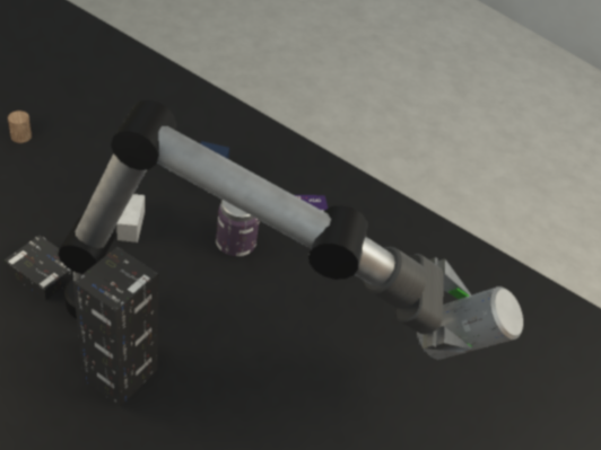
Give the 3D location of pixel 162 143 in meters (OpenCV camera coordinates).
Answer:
(-0.156, -0.092, 0.876)

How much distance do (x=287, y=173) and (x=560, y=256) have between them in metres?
1.489

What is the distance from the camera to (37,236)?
1195 mm

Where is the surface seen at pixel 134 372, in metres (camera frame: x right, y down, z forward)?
(-0.218, 0.195, 1.032)

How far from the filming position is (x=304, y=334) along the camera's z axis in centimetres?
117.2

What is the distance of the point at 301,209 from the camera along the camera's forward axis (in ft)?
2.827

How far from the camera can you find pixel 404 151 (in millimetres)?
2865

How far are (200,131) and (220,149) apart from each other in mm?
124

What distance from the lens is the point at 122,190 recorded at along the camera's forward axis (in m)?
0.944

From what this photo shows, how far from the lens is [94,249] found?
1034mm

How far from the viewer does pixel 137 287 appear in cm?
92.5

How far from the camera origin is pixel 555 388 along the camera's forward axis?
46.00 inches
